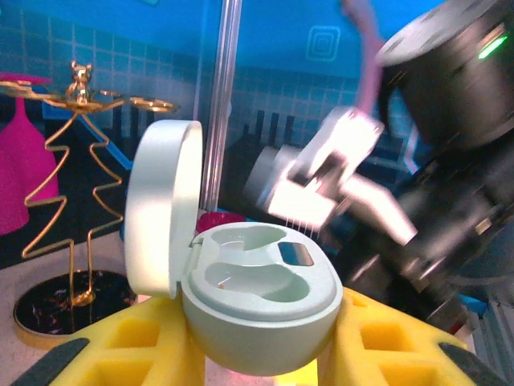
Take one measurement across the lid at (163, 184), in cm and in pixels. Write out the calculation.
Real size ≈ 3.7 cm
Opposite edges: (152, 295), (171, 119)
Apparent size = √((171 - 152)² + (295 - 119)²) = 177 px
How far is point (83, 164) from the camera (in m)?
0.590
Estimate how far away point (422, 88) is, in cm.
15.5
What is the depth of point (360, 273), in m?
0.160
